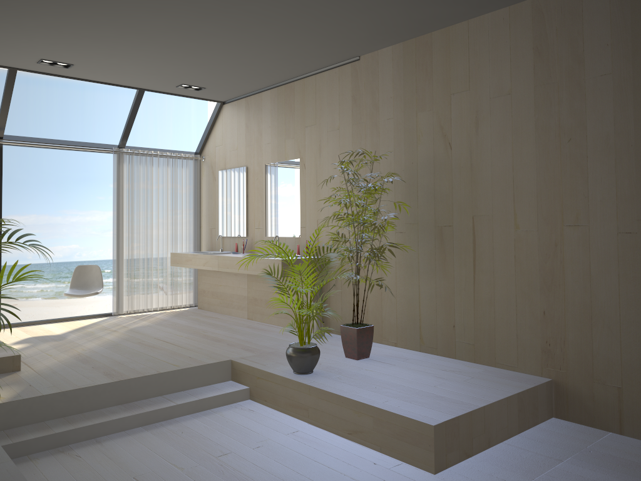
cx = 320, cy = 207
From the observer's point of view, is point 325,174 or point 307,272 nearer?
point 307,272

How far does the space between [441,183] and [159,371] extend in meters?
2.71

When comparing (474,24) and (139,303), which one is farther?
(139,303)

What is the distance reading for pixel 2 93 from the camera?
50.1 feet

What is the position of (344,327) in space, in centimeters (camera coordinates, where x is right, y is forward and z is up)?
(20, 460, -100)

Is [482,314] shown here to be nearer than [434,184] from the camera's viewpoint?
Yes

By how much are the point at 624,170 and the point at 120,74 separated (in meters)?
4.93

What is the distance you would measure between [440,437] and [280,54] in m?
3.71

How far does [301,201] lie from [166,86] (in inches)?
84.5

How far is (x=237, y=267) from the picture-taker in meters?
6.04

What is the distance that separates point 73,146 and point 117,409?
3.75 meters

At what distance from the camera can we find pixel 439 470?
9.99 feet

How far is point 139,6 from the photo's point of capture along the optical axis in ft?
13.6

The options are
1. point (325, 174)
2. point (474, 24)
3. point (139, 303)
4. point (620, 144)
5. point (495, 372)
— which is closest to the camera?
point (620, 144)

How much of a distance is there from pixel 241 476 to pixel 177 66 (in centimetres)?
409

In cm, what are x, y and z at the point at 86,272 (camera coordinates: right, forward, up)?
(-273, 646, -76)

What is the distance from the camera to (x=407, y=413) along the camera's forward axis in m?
3.22

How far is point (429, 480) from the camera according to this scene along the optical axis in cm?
295

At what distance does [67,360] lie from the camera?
15.1ft

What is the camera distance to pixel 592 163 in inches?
147

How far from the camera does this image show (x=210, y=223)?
7.54 meters

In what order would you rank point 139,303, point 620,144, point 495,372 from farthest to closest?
point 139,303 > point 495,372 > point 620,144

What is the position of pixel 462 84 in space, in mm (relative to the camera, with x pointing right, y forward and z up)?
(1162, 4521, 998)
